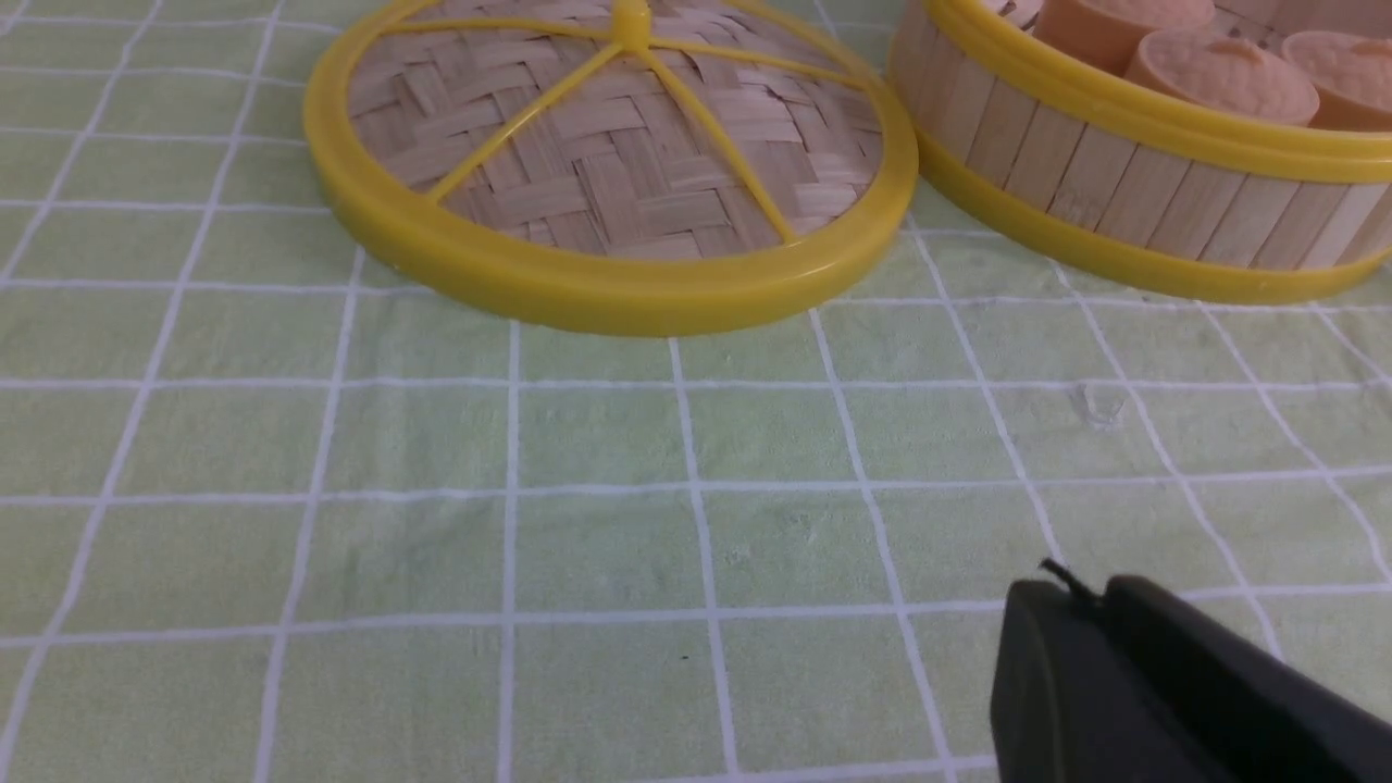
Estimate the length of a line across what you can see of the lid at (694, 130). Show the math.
True size: about 19.0 cm
Opposite edges: (356, 130), (881, 130)
Size in pixels = 881 - 356 = 525 px
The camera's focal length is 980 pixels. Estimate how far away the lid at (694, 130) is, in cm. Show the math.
Depth = focal length * true size / size in pixels = 980 * 19.0 / 525 = 35.5 cm
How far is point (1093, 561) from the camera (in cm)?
26.5
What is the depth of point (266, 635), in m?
0.221
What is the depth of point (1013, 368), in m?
0.317
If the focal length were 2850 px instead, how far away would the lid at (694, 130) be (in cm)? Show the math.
Depth = focal length * true size / size in pixels = 2850 * 19.0 / 525 = 103.1 cm
